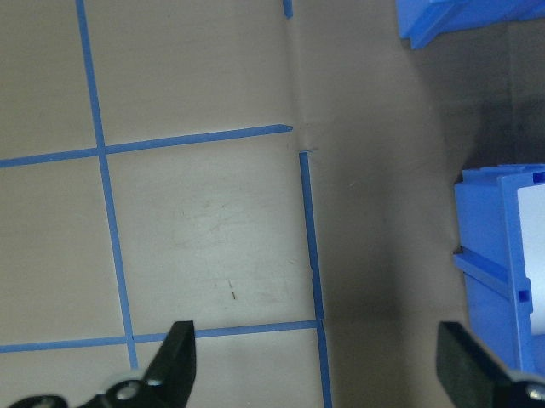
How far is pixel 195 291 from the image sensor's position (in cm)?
48.9

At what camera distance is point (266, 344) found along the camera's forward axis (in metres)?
0.489

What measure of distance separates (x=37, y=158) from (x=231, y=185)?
24.4cm

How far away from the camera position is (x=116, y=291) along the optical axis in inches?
19.53

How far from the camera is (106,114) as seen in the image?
0.475m

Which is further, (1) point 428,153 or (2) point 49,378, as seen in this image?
(2) point 49,378

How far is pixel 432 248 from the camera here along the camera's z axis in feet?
1.517

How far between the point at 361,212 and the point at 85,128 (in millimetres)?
347

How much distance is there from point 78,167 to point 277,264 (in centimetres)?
27.1

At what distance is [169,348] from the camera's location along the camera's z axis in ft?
0.402

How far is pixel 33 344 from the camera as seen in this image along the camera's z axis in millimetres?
512

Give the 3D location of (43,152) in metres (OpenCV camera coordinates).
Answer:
(-0.286, -0.064, 0.485)

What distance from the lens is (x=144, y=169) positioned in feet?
1.567

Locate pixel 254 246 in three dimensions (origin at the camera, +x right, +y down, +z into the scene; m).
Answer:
(-0.027, 0.052, 0.478)

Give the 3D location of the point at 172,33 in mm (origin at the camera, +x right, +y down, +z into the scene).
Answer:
(-121, -200, 459)

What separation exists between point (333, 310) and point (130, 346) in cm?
26.1

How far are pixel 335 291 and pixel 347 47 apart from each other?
0.936 ft

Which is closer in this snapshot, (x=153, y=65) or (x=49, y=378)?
(x=153, y=65)

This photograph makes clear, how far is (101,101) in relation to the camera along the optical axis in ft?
1.553

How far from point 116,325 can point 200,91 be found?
1.021ft
